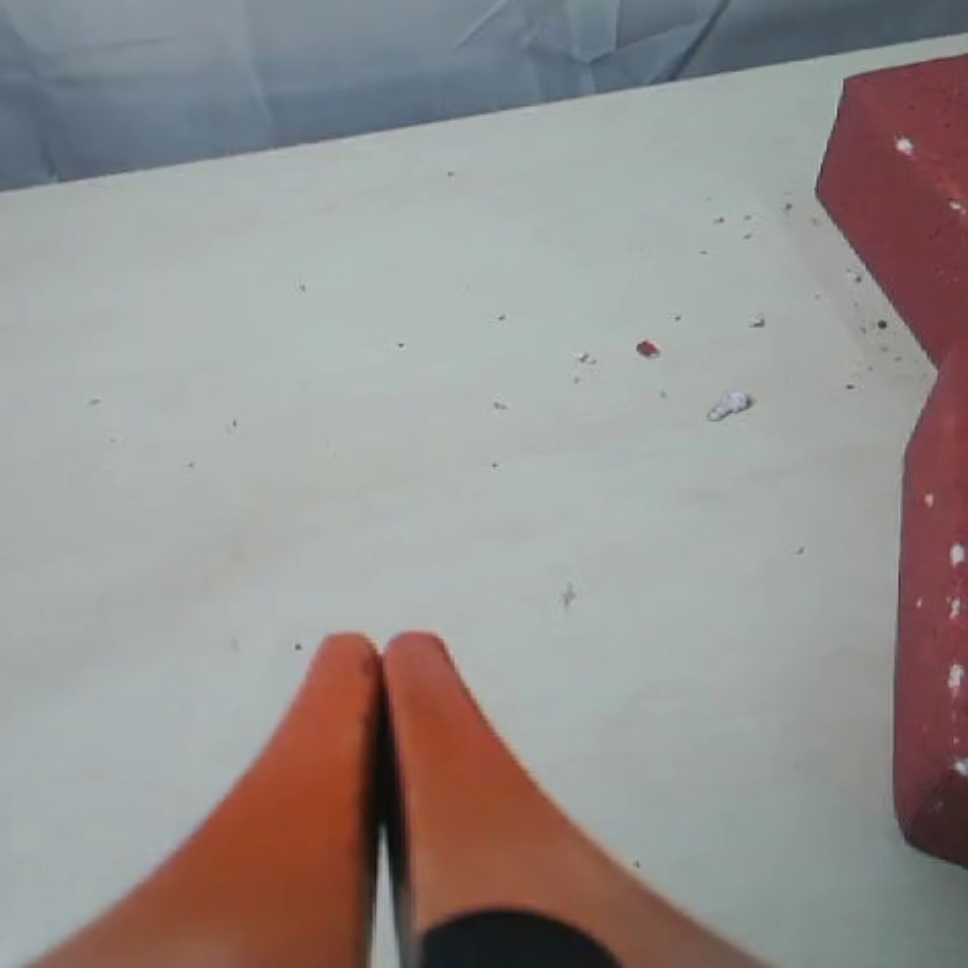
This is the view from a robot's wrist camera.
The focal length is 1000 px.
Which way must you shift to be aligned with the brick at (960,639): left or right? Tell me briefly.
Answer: That's right.
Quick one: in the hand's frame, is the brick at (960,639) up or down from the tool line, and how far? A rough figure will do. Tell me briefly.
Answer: Move 41 mm down.
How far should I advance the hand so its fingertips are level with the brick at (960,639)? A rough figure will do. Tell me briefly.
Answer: Close to 85 mm.
